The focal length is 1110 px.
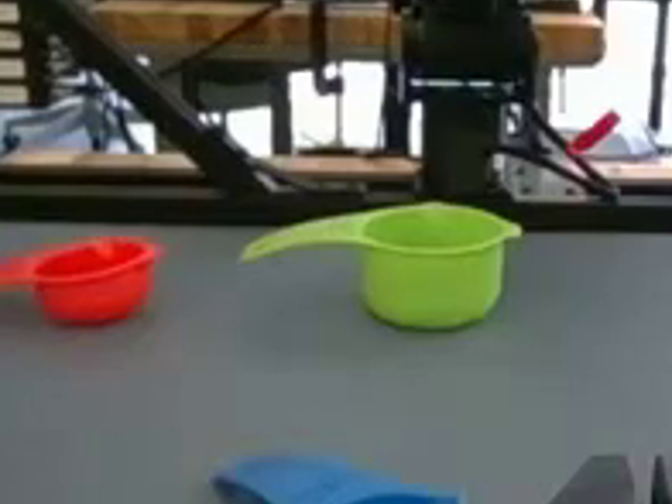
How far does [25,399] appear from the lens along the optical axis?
547 mm

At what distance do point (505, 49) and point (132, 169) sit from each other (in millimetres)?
313

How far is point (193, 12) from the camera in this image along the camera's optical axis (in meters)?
2.204

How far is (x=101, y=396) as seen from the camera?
0.547m

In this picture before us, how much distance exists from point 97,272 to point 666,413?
304mm

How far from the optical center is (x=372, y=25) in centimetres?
189.2

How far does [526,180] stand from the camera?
2.652 feet

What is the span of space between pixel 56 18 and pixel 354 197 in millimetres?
218

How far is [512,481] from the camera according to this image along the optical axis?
44.9 cm

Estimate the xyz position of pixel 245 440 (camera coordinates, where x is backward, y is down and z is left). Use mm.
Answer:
(-496, 82, 37)

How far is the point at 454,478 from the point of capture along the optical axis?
1.494 ft

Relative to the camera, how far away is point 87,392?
553 millimetres

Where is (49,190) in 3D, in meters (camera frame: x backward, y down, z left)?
(-0.856, -0.042, 0.196)

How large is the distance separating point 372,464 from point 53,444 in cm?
13.7

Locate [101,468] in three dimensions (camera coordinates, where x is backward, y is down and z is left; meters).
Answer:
(-0.478, 0.089, 0.093)

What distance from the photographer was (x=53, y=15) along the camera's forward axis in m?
0.768
